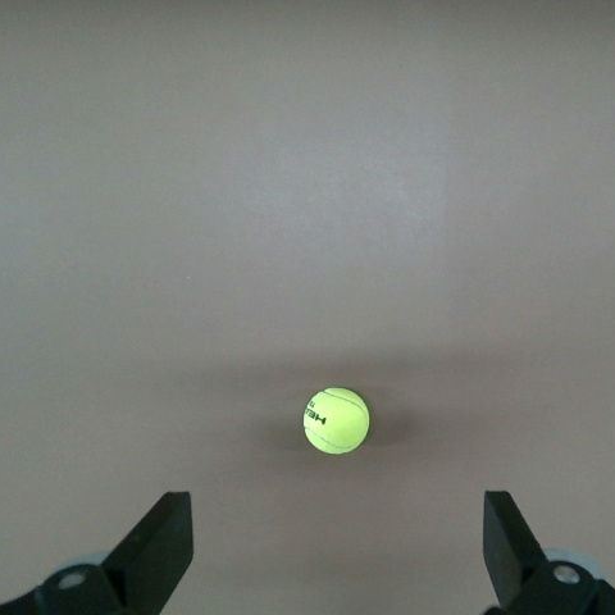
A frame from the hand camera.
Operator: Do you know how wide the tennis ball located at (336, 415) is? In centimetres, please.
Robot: 6 centimetres, roughly.
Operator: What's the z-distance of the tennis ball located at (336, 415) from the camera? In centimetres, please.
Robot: It's roughly 47 centimetres from the lens.
